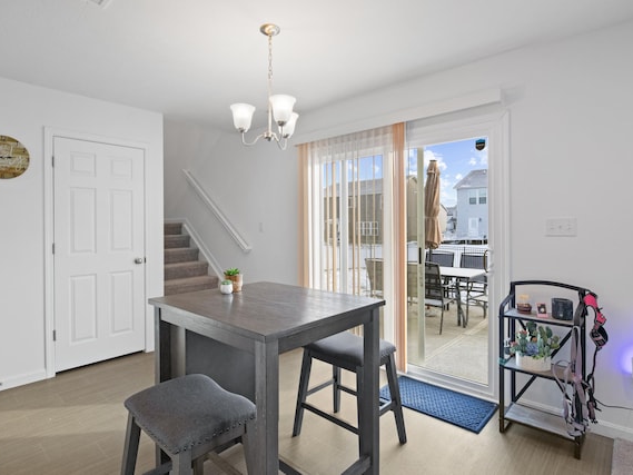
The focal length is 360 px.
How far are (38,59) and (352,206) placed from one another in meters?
2.62

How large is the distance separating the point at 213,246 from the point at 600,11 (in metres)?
4.40

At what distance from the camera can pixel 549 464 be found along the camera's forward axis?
77.9 inches

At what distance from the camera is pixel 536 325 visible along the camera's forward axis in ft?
7.89

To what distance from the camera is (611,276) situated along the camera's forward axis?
7.29 feet

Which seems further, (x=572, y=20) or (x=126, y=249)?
(x=126, y=249)

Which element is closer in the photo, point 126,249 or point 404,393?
point 404,393

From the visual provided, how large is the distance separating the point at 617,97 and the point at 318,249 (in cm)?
251

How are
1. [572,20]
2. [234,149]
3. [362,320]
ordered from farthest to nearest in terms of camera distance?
[234,149] > [572,20] > [362,320]

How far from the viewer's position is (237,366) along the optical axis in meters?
2.09

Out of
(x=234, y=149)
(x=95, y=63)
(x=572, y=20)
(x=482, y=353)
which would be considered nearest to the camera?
(x=572, y=20)

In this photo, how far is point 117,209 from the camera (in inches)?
138

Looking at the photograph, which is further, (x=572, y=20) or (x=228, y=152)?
(x=228, y=152)

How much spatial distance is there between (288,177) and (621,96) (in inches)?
109

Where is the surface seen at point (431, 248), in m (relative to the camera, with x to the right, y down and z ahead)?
(1.13, 0.11, 3.61)

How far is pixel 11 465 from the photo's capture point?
1.95 meters

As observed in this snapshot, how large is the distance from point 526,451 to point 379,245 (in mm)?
1725

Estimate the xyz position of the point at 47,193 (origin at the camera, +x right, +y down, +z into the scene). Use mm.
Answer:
(-2292, -378, 3058)

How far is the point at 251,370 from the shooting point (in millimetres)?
2161

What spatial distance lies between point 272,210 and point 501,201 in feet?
7.93

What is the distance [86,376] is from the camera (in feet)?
10.2

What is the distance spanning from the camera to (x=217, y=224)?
4.90m

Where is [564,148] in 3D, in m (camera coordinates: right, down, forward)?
(1.58, -0.57, 2.35)
